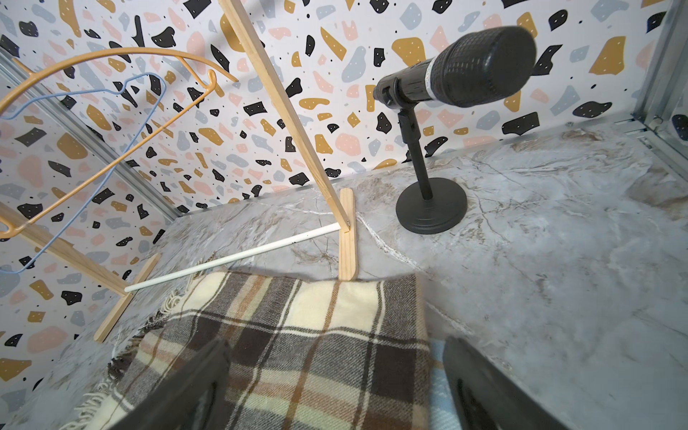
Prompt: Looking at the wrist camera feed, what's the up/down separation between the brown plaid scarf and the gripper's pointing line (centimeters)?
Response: Down: 16.4 centimetres

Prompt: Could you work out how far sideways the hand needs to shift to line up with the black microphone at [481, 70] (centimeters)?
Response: Right: 8.6 centimetres

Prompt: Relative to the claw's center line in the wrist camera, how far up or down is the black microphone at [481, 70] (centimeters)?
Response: Up: 9.5 centimetres

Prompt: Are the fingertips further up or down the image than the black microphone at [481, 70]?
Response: Down

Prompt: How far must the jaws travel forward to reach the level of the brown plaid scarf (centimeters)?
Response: Roughly 11.6 centimetres

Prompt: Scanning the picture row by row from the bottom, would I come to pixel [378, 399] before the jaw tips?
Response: Yes

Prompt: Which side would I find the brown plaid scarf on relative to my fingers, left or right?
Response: Left

